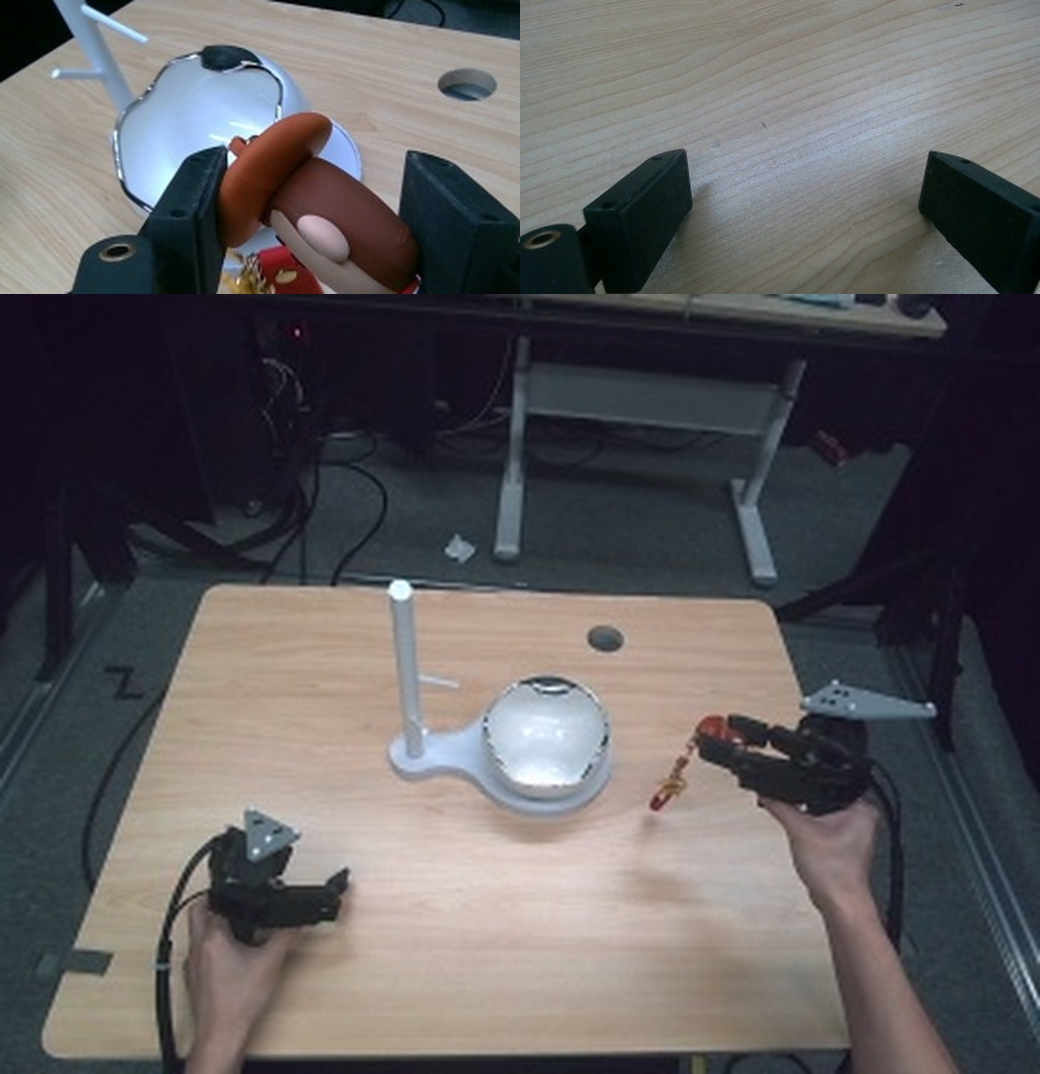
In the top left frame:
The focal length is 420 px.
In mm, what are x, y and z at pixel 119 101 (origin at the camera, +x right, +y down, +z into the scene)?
(-125, -40, 380)

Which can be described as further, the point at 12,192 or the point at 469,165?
the point at 12,192

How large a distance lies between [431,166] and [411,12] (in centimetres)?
174.2

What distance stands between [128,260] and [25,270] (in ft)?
1.059

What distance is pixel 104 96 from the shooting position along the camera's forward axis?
1.647 ft

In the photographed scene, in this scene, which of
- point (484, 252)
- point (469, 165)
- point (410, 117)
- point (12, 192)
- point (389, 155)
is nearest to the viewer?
point (484, 252)

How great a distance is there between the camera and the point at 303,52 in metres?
0.470

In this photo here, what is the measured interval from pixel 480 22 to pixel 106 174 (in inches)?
60.64

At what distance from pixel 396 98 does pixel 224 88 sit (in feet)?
0.539

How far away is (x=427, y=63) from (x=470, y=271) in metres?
0.368

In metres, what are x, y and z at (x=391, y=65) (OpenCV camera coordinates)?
(0.132, -0.081, 0.415)

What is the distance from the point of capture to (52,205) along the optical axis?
0.382 metres

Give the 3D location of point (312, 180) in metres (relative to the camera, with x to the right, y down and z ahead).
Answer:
(0.012, 0.008, 0.096)

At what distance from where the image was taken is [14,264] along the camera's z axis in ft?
1.118

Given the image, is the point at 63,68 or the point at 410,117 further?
the point at 63,68

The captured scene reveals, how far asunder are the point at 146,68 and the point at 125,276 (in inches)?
19.38

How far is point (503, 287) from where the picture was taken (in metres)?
0.072

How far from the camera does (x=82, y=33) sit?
1.102 feet

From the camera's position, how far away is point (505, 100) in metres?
0.344

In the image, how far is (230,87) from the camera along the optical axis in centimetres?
31.2

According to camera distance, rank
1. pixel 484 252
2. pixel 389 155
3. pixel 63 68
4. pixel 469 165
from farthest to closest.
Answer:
1. pixel 63 68
2. pixel 389 155
3. pixel 469 165
4. pixel 484 252

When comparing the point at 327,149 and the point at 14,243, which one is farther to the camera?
the point at 14,243

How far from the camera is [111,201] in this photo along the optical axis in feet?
1.201
